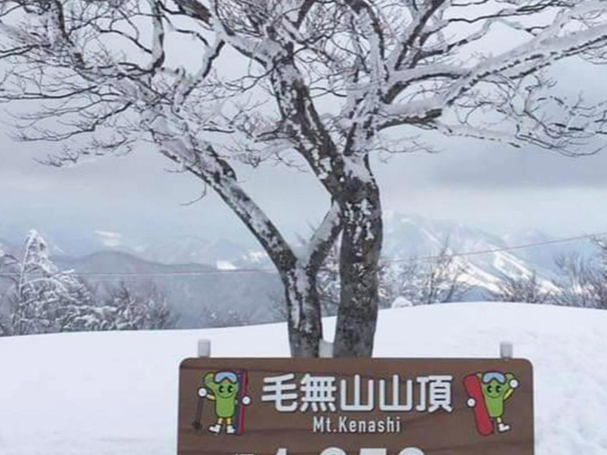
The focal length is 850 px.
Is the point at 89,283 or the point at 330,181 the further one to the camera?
the point at 89,283

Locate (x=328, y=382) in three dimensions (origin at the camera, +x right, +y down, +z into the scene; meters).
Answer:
(0.13, 0.80, 4.45)

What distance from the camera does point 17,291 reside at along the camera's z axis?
1212 inches

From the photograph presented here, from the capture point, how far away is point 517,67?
19.6 ft

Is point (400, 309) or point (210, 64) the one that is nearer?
point (210, 64)

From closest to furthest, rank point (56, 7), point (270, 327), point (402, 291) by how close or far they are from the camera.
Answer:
point (56, 7), point (270, 327), point (402, 291)

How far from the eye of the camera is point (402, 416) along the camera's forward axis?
4.45m

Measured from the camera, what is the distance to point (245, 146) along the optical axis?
6789 mm

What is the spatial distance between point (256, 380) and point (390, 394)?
696 millimetres

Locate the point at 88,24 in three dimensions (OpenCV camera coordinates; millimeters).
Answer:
(-1548, -1464, 6138)

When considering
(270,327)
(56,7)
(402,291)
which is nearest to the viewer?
(56,7)

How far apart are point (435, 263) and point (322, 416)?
31.2 meters

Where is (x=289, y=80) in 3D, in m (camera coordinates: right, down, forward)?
(-0.10, -1.06, 6.08)

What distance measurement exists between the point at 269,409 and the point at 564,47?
128 inches

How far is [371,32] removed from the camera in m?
6.58

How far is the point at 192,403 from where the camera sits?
4.47 meters

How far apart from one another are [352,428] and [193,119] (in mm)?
2872

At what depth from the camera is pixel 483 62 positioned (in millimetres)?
6091

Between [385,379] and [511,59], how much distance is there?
262 centimetres

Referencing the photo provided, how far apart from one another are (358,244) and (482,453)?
7.42 feet

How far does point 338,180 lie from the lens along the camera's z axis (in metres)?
6.34

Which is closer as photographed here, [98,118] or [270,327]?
[98,118]

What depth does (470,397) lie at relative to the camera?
4.47m
